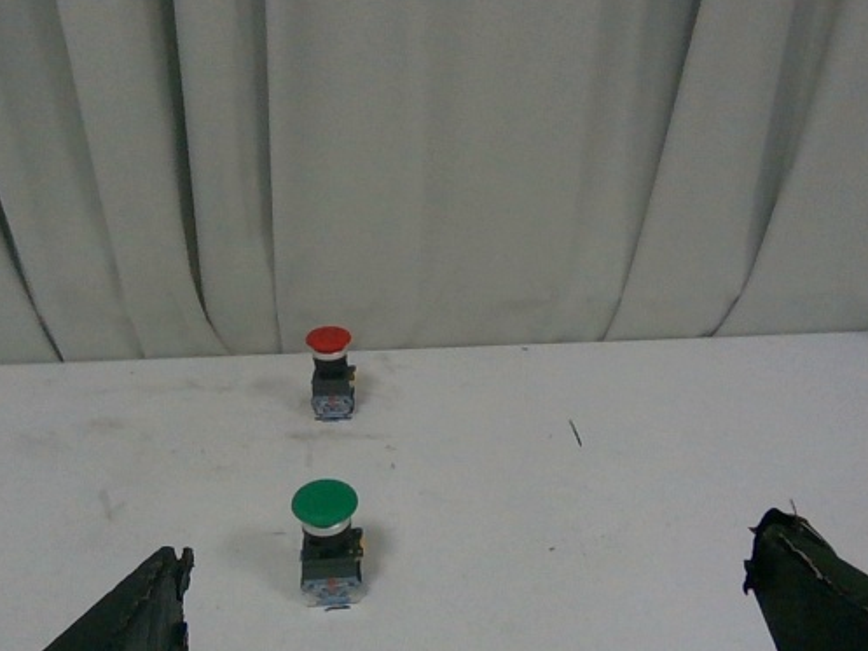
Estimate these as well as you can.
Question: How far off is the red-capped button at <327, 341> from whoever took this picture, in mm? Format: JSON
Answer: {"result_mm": 572}

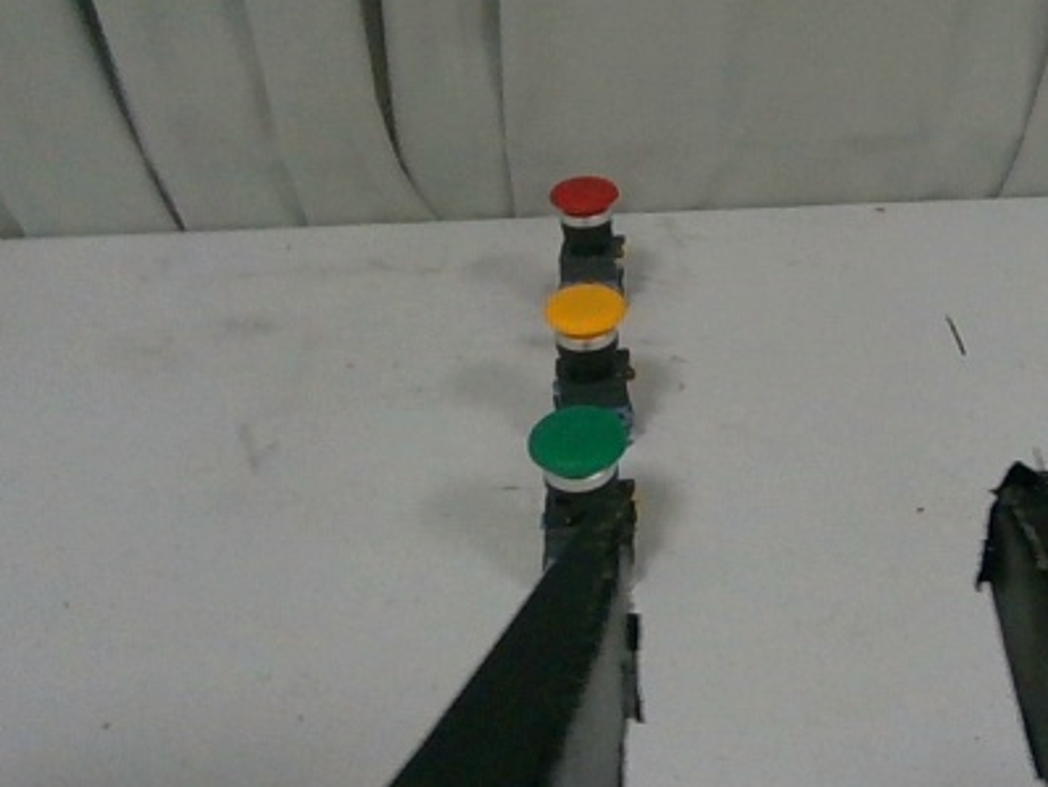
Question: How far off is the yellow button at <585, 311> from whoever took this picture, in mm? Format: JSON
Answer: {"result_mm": 480}

